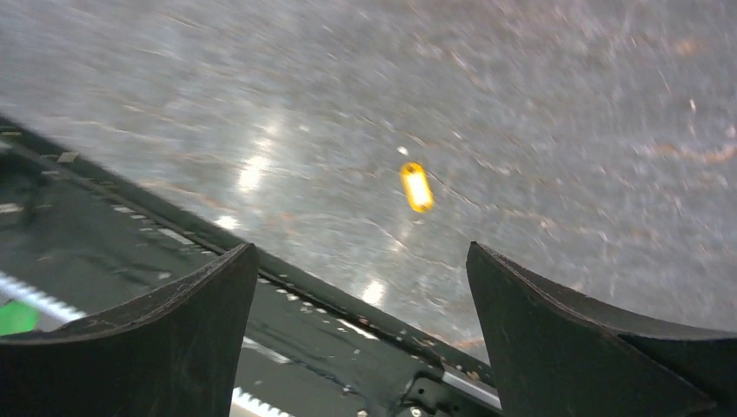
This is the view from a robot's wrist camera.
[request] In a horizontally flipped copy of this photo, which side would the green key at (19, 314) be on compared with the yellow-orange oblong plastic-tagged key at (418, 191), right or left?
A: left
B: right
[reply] B
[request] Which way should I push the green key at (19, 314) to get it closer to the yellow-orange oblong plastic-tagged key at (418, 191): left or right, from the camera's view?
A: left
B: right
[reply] B
